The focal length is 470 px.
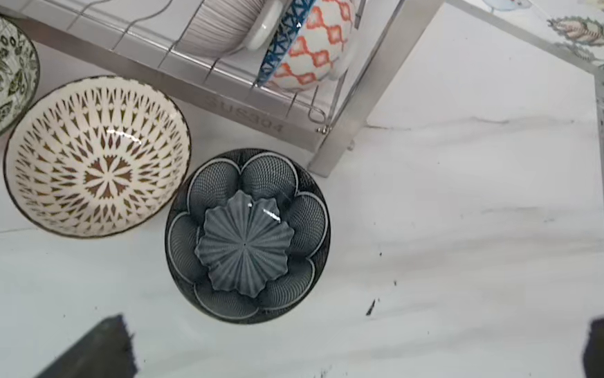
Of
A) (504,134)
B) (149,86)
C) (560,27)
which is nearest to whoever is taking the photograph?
(149,86)

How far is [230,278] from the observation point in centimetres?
37.3

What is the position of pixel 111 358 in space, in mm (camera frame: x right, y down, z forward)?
(-35, 28, 101)

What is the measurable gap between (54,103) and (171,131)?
81mm

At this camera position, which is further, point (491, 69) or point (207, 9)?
point (491, 69)

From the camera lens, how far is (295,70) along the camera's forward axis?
349mm

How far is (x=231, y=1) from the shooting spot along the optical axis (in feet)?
1.099

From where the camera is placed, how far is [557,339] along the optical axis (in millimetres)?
435

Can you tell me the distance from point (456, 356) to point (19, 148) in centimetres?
36.1

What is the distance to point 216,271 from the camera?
1.222 feet

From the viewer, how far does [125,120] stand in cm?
38.3

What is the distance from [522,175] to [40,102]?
447mm

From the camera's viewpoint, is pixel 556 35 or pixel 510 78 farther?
pixel 556 35

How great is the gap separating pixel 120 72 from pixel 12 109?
0.081 metres

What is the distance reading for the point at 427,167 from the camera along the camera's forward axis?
464 millimetres

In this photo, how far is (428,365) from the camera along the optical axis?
0.404 meters

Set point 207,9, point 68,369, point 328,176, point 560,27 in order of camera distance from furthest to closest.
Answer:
point 560,27 > point 328,176 > point 207,9 > point 68,369

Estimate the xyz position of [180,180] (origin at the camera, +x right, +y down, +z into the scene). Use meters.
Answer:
(-0.084, -0.010, 0.350)

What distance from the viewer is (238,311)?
341 mm

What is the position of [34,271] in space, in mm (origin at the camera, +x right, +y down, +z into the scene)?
(-182, 47, 365)

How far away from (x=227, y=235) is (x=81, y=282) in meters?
0.102

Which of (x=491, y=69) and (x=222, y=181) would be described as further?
(x=491, y=69)

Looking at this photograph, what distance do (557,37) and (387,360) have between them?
47.6cm
